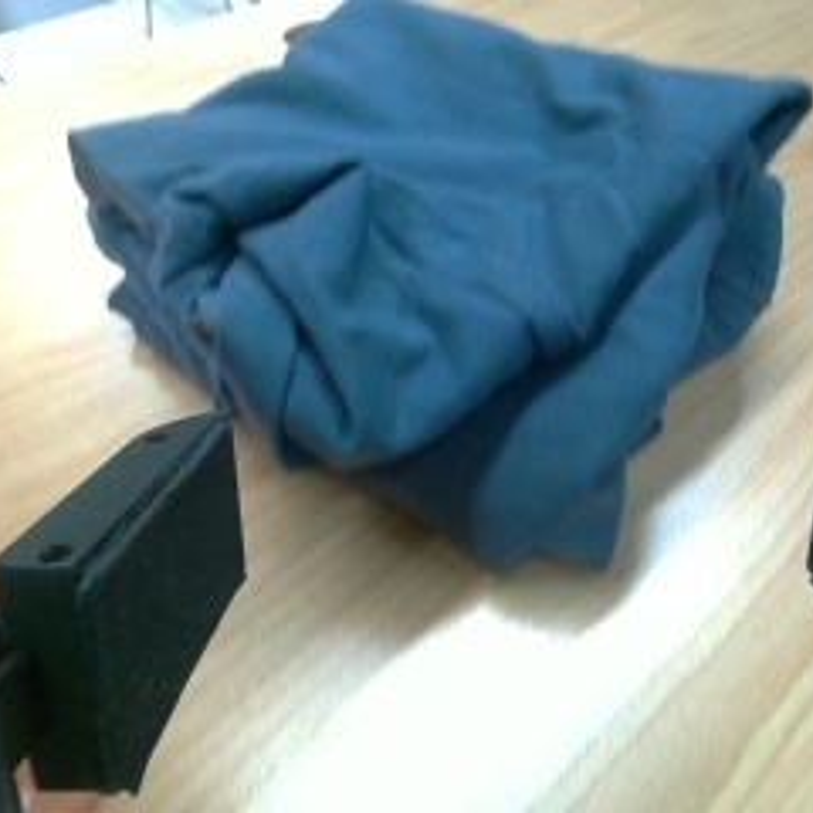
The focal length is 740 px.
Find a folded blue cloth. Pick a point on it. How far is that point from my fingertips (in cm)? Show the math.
Where the fingertips would meet: pixel (526, 455), depth ~ 11.4 cm
Folded blue cloth: pixel (459, 255), depth ~ 18.8 cm
Ahead = object depth - fingertip depth = 18.8 - 11.4 = 7.4 cm
Right of the fingertips ~ -1.1 cm
Down from the fingertips ~ -4.6 cm
Straight-line distance = sqrt(ahead**2 + right**2 + down**2) = sqrt(7.4**2 + (-1.1)**2 + (-4.6)**2) = 8.8 cm
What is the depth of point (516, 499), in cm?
17.4
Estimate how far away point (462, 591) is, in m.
0.19
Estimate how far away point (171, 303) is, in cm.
19.5
